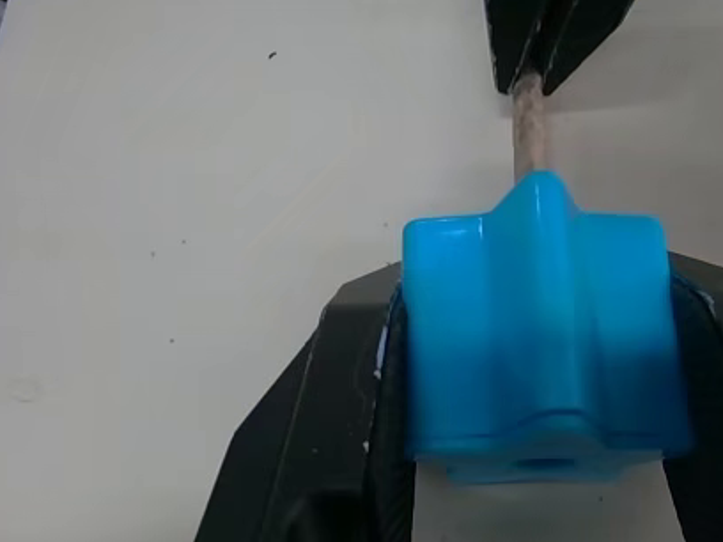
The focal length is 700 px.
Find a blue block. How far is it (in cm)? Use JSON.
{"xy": [541, 346], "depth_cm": 7.1}
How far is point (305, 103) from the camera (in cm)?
11.7
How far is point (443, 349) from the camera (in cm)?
7.7
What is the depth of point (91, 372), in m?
0.100
